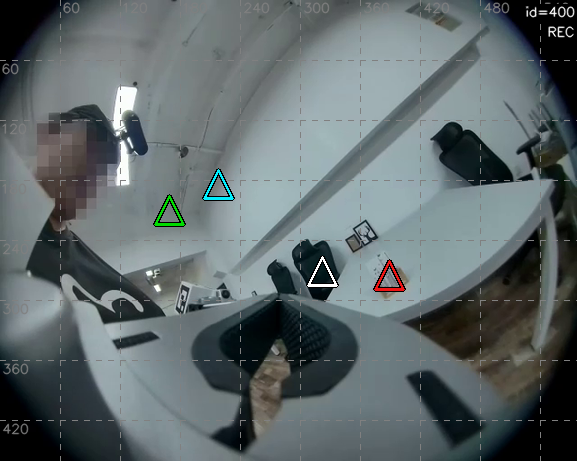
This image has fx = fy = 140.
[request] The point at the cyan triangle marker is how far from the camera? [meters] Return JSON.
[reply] {"result_m": 2.12}
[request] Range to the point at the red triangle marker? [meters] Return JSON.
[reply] {"result_m": 0.38}
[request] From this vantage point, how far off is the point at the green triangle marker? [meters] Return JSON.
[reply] {"result_m": 2.37}
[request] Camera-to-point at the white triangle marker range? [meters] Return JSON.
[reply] {"result_m": 1.30}
